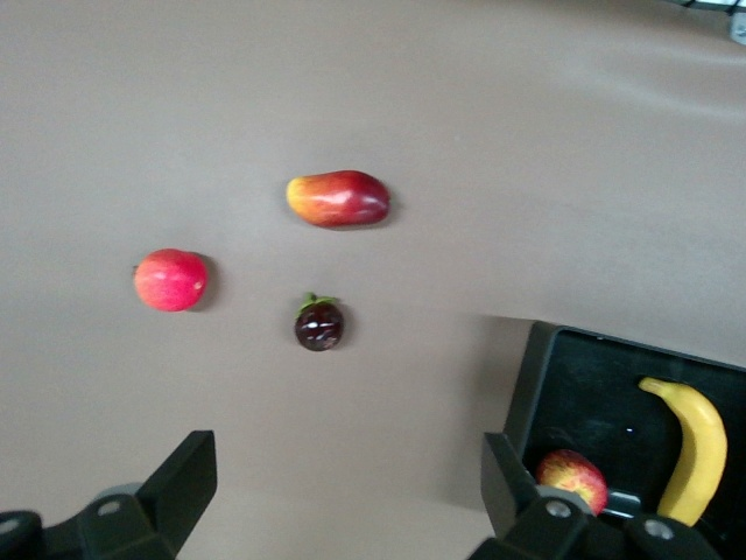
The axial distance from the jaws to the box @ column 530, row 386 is 31.9 centimeters.
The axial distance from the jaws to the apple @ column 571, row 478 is 32.7 centimeters.
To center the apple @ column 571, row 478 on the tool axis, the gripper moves 23.0 centimeters right and 18.6 centimeters down.
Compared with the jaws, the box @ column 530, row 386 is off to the right.
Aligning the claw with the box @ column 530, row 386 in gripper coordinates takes 17.7 centimeters right and 7.6 centimeters down.
